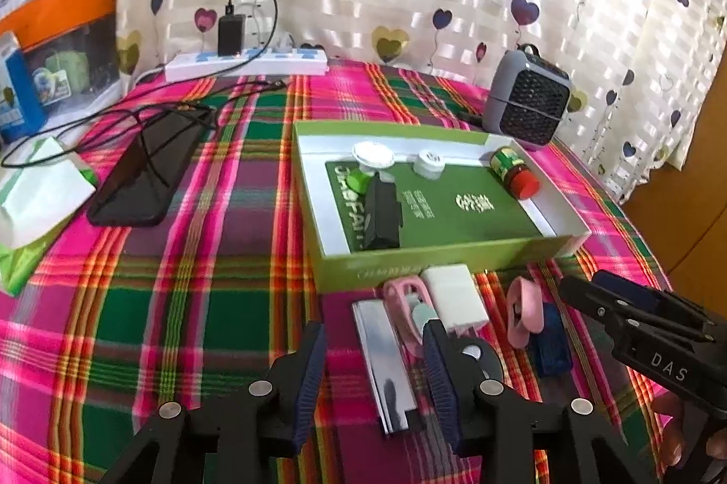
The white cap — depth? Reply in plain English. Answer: The white cap sits about 262 mm away.
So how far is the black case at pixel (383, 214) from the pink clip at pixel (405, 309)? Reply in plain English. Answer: Straight line: 63 mm.
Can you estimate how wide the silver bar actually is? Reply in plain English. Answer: I'd say 20 mm.
